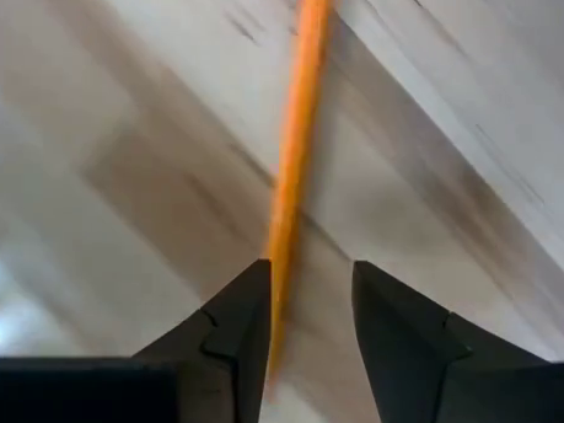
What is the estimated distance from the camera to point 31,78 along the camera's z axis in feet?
0.392

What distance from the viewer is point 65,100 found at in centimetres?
12.0

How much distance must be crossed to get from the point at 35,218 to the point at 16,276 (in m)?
0.022

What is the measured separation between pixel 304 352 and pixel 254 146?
0.224 feet

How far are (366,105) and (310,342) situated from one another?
7.6cm

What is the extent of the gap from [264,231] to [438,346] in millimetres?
71

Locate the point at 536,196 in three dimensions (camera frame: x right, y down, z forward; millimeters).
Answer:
(75, -5, 116)

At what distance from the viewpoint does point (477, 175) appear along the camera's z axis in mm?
116

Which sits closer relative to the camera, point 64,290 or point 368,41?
point 368,41

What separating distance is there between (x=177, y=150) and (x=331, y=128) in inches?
1.83

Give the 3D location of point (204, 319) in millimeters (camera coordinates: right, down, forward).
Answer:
(-14, 19, 72)

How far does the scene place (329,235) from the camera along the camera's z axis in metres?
0.122

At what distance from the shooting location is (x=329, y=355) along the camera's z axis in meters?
0.131

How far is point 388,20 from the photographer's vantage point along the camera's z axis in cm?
10.9

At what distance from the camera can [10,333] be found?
0.450 feet

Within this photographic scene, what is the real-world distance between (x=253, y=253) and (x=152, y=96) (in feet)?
0.185

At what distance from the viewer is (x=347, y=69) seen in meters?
0.112

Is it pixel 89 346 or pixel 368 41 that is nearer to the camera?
pixel 368 41

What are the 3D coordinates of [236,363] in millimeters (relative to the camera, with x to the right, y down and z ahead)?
(-7, 25, 64)

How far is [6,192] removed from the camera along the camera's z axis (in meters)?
0.127
